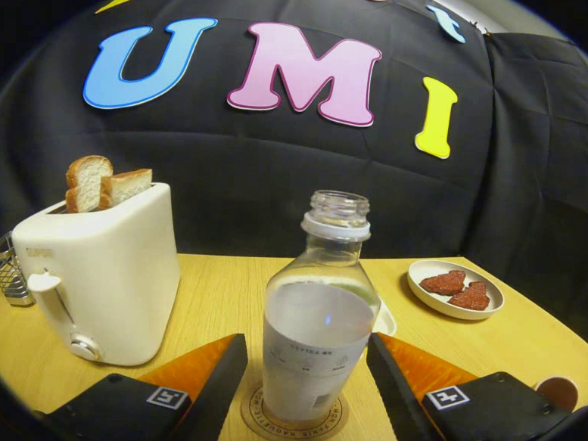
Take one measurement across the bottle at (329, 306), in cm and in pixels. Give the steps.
True size ≈ 5.3 cm
Endpoints: (266, 305), (379, 307)
Apparent size = sqrt((379 - 266)^2 + (307 - 305)^2) = 113 px
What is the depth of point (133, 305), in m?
0.155
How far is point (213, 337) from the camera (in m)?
0.232
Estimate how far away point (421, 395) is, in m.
0.072
